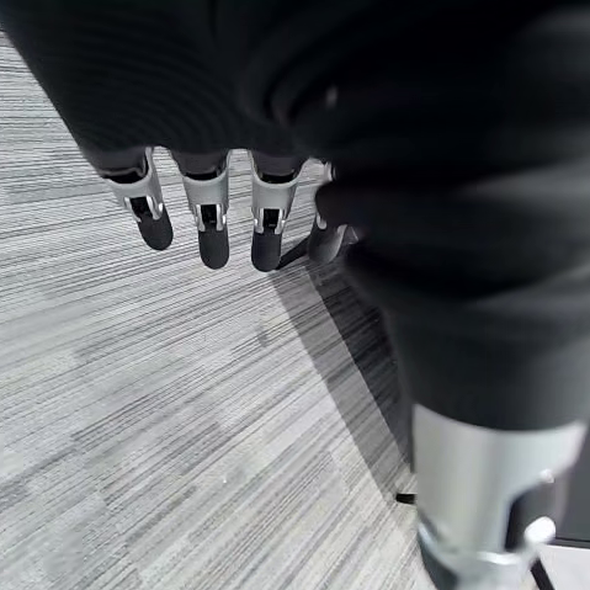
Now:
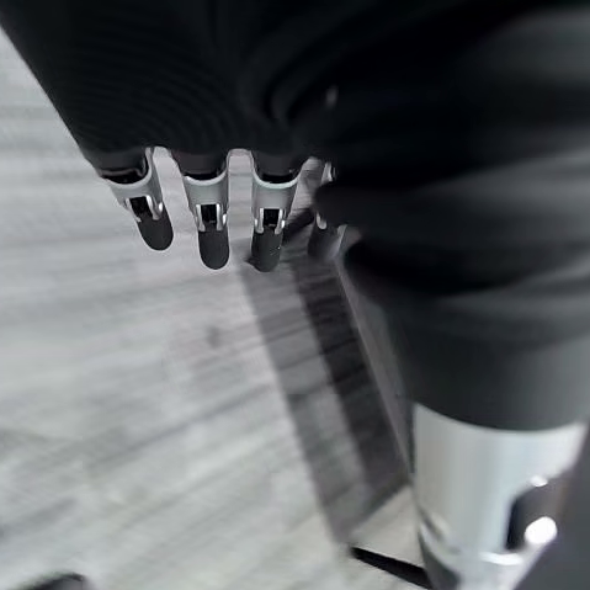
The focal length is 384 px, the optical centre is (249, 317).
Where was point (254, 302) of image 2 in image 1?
[285, 302]
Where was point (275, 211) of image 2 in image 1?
on the gripper
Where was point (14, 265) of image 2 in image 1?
[107, 306]
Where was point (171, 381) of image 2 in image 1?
[243, 381]
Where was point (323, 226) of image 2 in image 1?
on the gripper
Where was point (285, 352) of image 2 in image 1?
[315, 342]
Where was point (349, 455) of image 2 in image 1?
[380, 420]
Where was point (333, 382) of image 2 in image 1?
[354, 362]
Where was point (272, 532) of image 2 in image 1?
[338, 489]
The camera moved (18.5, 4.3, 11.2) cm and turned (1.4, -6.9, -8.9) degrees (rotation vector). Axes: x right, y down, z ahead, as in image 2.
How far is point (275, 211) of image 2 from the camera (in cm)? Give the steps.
Match in image 1: it moves with the camera, so can't triangulate
Depth ≈ 15.5 cm
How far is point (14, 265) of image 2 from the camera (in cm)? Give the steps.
Match in image 1: (107, 306)
Lens distortion: small
Without the rotation = (107, 306) rotated by (-1.4, 6.9, 8.9) degrees = (160, 298)
Parallax in x = 160 - 14 = 146 px
Pixels from centre = 160 - 249 = -89 px
Depth = (focal length * move right - pixels from centre * move ahead) / parallax = (384 * 18.5 - (-89) * 11.2) / 146 = (7104 - (-996.8)) / 146 = 8100.8 / 146 = 55.5 cm
